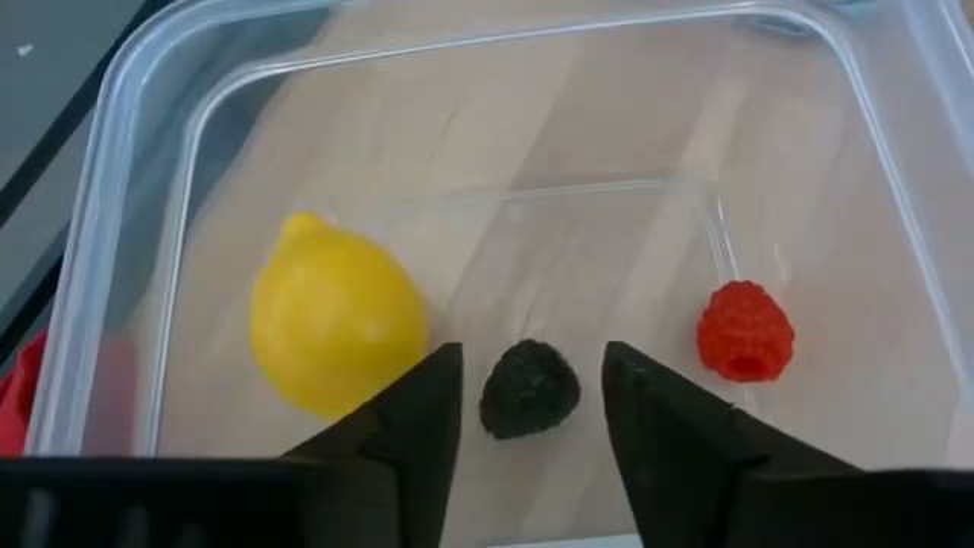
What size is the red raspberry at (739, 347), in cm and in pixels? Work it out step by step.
True size: about 2.5 cm
Edges: (723, 377), (768, 295)
Size in pixels = sqrt((768 - 723)^2 + (377 - 295)^2) = 94 px
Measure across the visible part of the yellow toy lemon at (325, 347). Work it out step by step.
True size: about 4.4 cm
Edges: (297, 406), (375, 244)
Size in pixels = sqrt((375 - 297)^2 + (406 - 244)^2) = 180 px
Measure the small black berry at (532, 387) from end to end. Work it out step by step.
True size: about 2.8 cm
Edges: (488, 432), (562, 358)
Size in pixels = sqrt((562 - 488)^2 + (432 - 358)^2) = 105 px
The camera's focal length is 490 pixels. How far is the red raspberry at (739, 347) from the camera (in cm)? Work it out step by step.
Depth = focal length * true size / size in pixels = 490 * 2.5 / 94 = 13.0 cm
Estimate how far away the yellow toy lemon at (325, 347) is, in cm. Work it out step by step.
Depth = focal length * true size / size in pixels = 490 * 4.4 / 180 = 12.0 cm
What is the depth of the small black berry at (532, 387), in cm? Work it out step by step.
Depth = focal length * true size / size in pixels = 490 * 2.8 / 105 = 13.1 cm
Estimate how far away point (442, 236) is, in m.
0.159
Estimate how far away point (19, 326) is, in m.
0.145
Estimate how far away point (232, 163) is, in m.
0.173
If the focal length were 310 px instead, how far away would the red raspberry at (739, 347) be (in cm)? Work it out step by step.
Depth = focal length * true size / size in pixels = 310 * 2.5 / 94 = 8.2 cm
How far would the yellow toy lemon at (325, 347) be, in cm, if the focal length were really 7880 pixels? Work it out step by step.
Depth = focal length * true size / size in pixels = 7880 * 4.4 / 180 = 192.6 cm
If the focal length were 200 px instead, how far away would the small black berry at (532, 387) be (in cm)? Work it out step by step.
Depth = focal length * true size / size in pixels = 200 * 2.8 / 105 = 5.3 cm
